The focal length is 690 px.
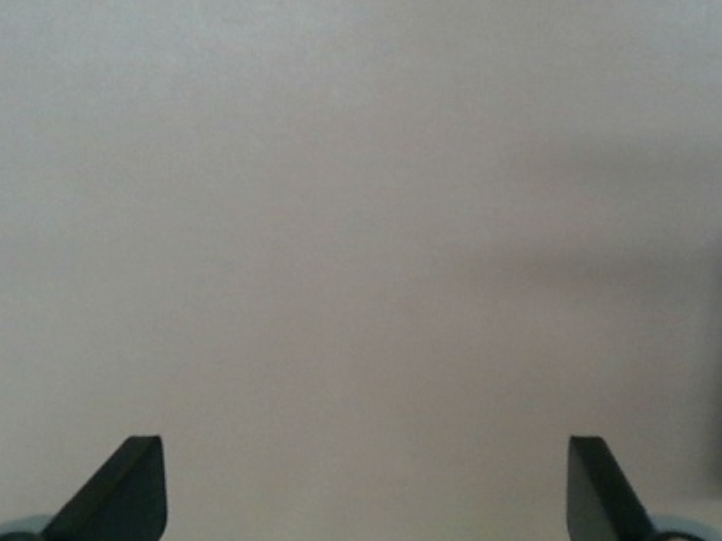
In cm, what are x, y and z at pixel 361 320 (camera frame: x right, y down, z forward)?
(0.2, 4.7, 65.8)

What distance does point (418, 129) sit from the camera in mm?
600

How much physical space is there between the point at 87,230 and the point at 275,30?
260 mm

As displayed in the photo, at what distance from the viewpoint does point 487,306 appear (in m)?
0.640

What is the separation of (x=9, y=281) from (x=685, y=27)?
665mm

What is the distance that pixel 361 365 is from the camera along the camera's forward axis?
2.200 ft

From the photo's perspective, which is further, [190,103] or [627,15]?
[190,103]

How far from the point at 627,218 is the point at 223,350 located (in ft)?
1.315

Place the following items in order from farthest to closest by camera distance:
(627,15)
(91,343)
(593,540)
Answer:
(91,343)
(627,15)
(593,540)

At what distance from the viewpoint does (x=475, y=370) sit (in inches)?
25.98

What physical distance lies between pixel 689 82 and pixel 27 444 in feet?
2.397

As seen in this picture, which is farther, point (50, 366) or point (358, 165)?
point (50, 366)

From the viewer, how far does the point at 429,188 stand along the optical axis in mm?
615

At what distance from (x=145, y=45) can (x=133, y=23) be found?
0.068 ft

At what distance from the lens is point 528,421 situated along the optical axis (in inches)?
26.35

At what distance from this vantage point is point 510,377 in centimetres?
65.8

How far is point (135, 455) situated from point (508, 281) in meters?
0.519

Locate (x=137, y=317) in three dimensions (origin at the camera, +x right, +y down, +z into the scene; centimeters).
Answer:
(-21.5, 4.4, 68.2)

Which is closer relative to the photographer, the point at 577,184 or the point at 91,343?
the point at 577,184

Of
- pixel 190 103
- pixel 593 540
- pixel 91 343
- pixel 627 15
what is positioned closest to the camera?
pixel 593 540

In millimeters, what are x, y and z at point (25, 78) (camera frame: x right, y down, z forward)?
(-302, -174, 627)

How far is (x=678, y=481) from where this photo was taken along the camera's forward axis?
2.201 ft

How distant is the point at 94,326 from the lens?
0.690 metres
